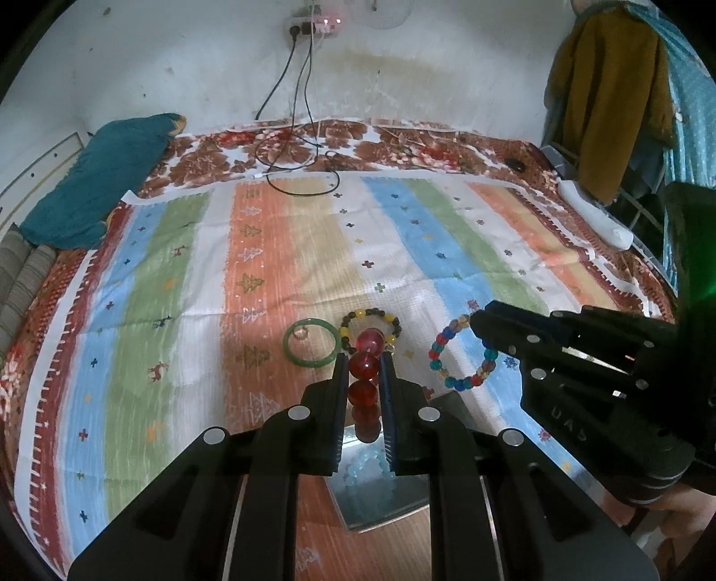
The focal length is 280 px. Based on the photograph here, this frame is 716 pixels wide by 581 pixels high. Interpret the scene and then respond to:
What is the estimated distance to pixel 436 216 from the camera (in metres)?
0.583

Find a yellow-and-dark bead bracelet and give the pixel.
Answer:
(370, 325)

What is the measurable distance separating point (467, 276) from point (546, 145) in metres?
1.193

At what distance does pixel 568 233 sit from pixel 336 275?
29.73 inches

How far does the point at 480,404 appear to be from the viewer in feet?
0.960

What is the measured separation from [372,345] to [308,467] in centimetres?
7.2

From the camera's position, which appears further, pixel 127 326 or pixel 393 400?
pixel 127 326

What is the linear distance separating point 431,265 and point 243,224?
0.356 metres

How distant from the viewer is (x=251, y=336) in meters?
0.322

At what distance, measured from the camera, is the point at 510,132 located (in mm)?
992

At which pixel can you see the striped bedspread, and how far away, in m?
(201, 291), 0.359 m

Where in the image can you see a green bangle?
(309, 342)

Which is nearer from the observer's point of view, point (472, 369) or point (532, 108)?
point (472, 369)

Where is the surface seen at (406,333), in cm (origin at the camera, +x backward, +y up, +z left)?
(-36.1, -5.1, -5.7)

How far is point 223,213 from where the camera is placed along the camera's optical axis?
0.498m

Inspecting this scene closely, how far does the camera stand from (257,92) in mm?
703

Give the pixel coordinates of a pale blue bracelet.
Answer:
(369, 469)

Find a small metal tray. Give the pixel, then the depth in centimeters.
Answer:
[385, 496], 21.4 centimeters

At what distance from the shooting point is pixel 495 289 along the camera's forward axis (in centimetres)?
44.1

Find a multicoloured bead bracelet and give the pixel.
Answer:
[461, 353]

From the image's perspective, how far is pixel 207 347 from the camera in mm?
300

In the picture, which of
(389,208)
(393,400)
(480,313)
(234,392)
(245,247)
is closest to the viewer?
(393,400)

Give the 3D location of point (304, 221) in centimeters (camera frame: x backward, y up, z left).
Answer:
(-50.6, 14.1, 11.2)
